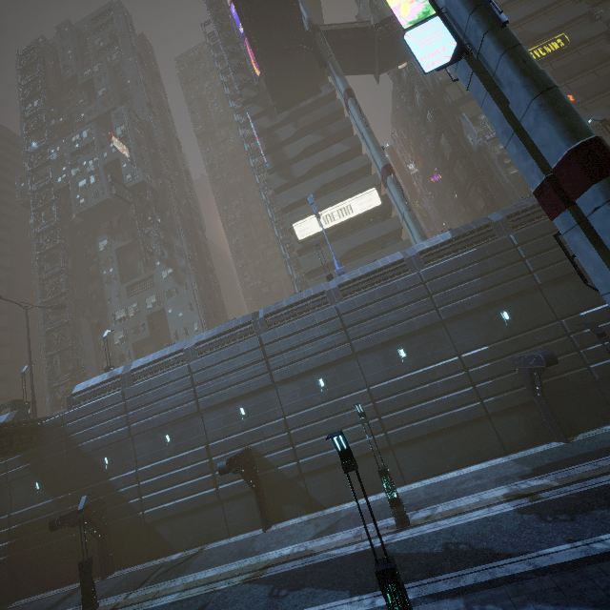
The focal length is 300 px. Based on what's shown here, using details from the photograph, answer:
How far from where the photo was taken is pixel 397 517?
13.8 m

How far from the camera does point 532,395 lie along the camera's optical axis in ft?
56.7

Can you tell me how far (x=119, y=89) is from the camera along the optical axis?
5294 centimetres

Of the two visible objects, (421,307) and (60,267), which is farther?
(60,267)

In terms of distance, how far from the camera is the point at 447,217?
48375mm

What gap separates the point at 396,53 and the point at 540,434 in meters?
39.3

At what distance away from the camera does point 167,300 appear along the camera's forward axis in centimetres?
4169

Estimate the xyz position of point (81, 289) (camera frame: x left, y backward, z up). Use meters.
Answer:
(32.82, -44.78, 2.31)

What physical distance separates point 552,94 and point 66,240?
2280 inches

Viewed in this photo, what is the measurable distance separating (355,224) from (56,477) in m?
36.3

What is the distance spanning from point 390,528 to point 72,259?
52419mm

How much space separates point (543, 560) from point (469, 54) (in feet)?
53.0

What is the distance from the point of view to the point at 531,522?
11.0 metres

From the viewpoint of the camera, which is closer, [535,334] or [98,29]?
[535,334]

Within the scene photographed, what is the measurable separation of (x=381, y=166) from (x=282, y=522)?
2752 cm

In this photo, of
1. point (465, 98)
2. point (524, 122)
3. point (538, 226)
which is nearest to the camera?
point (524, 122)

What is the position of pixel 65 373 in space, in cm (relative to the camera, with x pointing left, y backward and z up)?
(3154, -4012, -897)

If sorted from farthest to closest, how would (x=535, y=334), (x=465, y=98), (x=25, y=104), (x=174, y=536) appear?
(x=25, y=104)
(x=465, y=98)
(x=174, y=536)
(x=535, y=334)

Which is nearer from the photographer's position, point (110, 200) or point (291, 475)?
point (291, 475)

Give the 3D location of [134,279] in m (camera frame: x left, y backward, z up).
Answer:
(24.39, -43.72, 3.62)

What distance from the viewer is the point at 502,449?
17.5m

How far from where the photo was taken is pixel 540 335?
18.1 metres

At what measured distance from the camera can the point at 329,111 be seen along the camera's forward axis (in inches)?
1522
